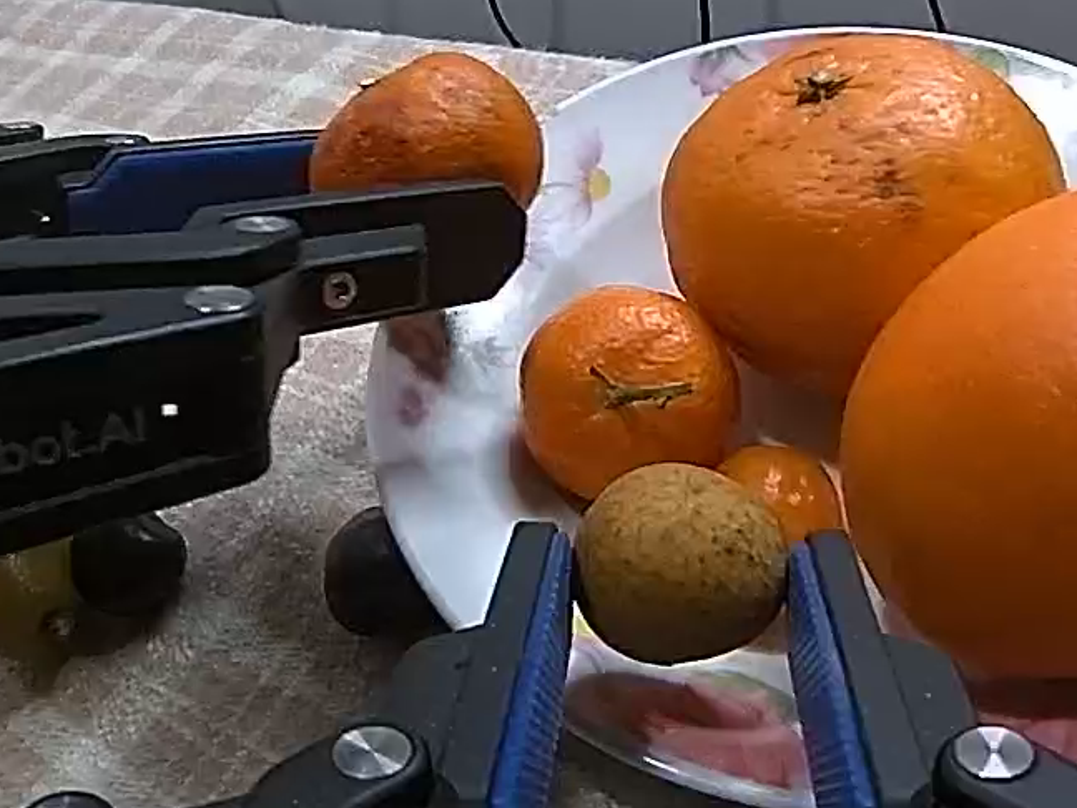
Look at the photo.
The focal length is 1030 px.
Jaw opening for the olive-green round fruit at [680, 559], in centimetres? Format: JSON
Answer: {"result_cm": 2.5}
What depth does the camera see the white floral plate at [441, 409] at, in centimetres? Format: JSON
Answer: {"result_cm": 17.5}
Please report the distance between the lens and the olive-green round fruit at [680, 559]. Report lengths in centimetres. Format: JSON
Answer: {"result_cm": 11.4}
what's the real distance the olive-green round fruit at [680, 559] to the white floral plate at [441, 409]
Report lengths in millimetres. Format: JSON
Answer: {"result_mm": 74}
